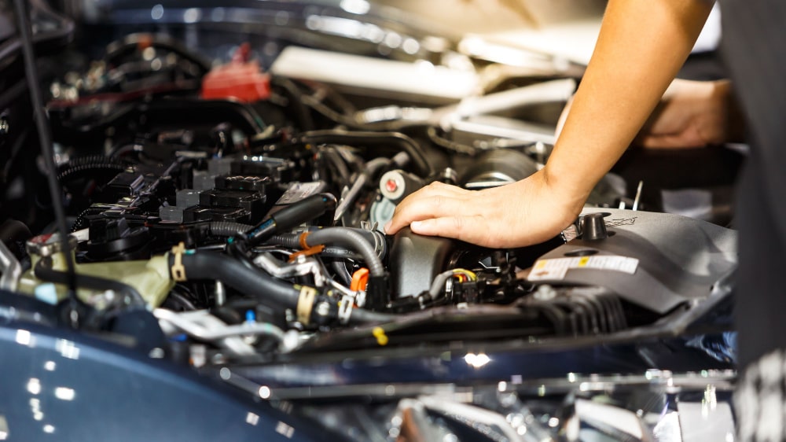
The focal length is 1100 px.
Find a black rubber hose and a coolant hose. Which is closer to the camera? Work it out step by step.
Black rubber hose: at (373, 140), depth ≈ 130.8 cm
Coolant hose: at (238, 277), depth ≈ 94.4 cm
Comparison: 94.4 < 130.8
Answer: coolant hose
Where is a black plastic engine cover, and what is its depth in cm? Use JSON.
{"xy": [656, 254], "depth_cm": 96.1}
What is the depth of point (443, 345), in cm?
85.5
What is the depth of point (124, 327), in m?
0.872
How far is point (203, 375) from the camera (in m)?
0.834
